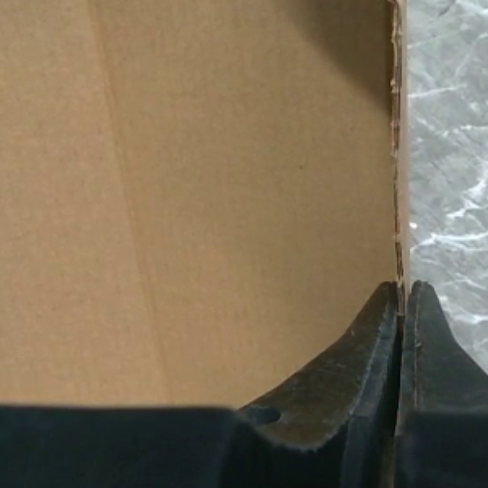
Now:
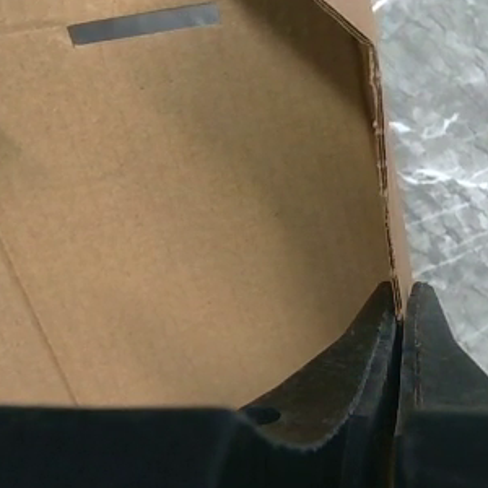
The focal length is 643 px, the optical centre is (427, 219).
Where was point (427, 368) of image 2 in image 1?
on the gripper
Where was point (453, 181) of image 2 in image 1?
hidden
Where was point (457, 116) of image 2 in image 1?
hidden
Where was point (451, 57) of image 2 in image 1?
hidden
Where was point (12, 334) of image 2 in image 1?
out of view
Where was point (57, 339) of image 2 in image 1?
out of view
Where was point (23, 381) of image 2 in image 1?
out of view
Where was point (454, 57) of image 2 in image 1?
hidden
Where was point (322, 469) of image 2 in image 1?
on the gripper
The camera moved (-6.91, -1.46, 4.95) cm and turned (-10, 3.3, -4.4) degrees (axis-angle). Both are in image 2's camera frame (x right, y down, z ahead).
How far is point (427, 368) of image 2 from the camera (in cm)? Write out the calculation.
In image 1: it moves with the camera, so can't triangulate
Estimated depth ≈ 9.2 cm
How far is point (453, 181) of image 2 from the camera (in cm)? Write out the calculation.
In image 1: hidden, so can't triangulate
Estimated depth ≈ 26.1 cm
